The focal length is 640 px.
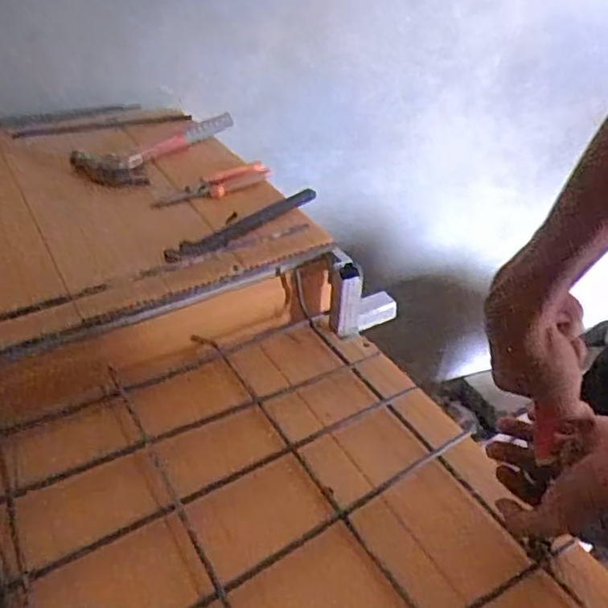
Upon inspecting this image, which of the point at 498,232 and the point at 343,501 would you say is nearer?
the point at 343,501

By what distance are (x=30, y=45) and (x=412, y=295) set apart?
101.9 centimetres

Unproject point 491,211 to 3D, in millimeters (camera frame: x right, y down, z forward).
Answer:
(440, -218, 1508)

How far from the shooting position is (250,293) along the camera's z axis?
2.672ft

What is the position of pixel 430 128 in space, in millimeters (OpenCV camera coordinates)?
(267, -370, 1356)

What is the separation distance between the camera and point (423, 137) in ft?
4.482

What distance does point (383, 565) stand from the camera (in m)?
0.570

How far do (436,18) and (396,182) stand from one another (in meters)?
0.347

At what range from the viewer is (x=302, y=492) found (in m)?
0.632

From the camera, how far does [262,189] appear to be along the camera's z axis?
0.966 m

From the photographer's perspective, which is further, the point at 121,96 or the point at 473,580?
the point at 121,96

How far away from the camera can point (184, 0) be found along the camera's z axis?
106.7cm

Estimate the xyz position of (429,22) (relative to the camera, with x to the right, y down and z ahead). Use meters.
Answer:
(0.233, -0.520, 1.192)

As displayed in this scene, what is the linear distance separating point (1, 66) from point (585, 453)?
1.262 meters

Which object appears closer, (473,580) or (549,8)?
(473,580)

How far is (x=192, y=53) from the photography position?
120.1cm

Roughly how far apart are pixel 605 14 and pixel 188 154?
87.8 centimetres

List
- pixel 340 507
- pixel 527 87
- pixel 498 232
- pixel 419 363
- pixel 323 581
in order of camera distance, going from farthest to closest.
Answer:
pixel 419 363
pixel 498 232
pixel 527 87
pixel 340 507
pixel 323 581

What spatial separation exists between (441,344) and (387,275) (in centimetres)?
28.6

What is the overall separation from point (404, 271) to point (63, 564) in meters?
1.169

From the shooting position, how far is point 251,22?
3.659ft

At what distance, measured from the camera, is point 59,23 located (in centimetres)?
114.3

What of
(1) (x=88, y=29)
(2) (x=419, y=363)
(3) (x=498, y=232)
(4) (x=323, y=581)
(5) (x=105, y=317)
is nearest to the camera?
(4) (x=323, y=581)
